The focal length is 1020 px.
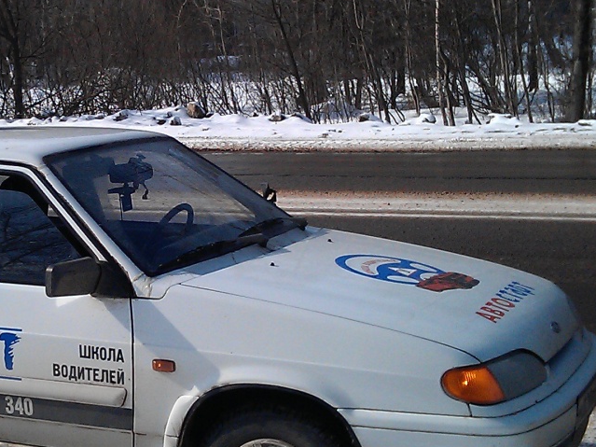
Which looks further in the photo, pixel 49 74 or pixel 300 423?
pixel 49 74

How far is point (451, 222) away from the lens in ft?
34.7

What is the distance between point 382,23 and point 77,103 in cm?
874

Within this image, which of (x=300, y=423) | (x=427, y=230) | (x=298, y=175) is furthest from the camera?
(x=298, y=175)

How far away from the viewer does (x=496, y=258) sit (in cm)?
891

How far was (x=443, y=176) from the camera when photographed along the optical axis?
14172 millimetres

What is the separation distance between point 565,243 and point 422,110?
16975 mm

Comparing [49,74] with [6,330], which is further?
[49,74]

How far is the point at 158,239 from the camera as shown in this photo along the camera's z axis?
13.7 ft

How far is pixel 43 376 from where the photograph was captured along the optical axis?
3.88 m

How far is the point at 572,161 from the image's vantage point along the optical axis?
15383 millimetres

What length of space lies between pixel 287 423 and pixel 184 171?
1.70 metres

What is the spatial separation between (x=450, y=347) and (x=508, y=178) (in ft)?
34.3

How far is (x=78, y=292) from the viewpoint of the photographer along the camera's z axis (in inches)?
146

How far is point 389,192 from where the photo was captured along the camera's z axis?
12.7 meters

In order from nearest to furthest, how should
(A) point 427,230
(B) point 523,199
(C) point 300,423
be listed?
(C) point 300,423, (A) point 427,230, (B) point 523,199

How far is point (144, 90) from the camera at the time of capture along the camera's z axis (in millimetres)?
28945

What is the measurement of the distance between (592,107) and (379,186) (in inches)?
529

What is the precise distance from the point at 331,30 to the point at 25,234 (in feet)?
77.1

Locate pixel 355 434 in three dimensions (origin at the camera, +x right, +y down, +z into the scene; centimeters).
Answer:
(19, 71, 353)

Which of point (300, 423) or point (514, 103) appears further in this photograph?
point (514, 103)

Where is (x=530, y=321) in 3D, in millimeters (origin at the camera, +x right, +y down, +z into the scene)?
(846, 361, 3945)

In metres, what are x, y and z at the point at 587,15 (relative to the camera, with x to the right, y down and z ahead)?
(6.00, -4.38, 22.51)
